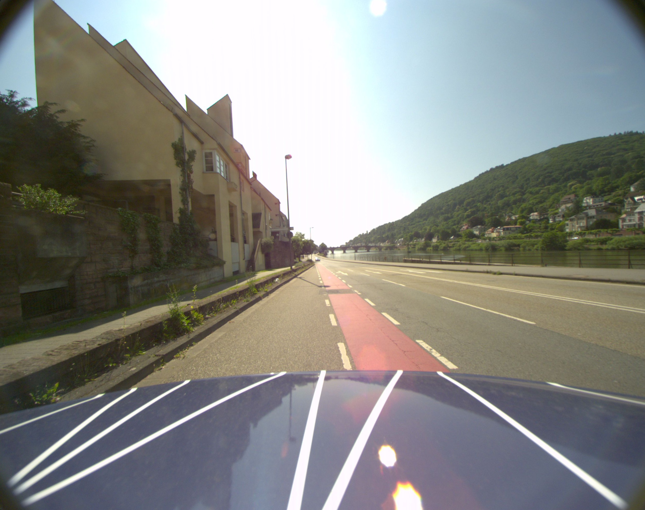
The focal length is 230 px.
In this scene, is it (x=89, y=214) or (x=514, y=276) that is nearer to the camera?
(x=89, y=214)

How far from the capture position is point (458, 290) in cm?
967

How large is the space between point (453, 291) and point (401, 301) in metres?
3.31

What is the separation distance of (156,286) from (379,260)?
39448 millimetres

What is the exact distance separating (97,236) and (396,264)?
2969cm

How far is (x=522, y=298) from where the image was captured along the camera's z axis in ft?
25.1

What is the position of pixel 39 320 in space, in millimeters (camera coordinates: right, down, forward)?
(-6653, 1464, 5310)

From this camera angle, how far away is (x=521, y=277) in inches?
538

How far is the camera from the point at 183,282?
10.2 m

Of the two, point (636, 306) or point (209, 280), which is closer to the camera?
point (636, 306)

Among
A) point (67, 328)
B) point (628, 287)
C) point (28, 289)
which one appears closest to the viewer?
point (28, 289)

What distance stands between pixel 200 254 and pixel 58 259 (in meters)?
8.61

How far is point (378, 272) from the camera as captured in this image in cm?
1979

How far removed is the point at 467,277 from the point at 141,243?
1737 cm

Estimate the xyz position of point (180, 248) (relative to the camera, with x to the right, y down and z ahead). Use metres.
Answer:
(-7.19, -0.45, 11.39)

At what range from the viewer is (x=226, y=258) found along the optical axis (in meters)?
15.9

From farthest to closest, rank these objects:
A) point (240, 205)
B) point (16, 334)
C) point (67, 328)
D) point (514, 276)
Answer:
point (240, 205), point (514, 276), point (67, 328), point (16, 334)

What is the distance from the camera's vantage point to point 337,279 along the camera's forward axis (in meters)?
15.6

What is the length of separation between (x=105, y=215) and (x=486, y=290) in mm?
14160

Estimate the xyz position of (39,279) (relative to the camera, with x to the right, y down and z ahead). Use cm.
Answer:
(-640, 49, 509)

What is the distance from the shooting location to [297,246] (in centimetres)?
5984

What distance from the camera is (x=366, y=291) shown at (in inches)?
392

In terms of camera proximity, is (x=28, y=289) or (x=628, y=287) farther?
(x=628, y=287)
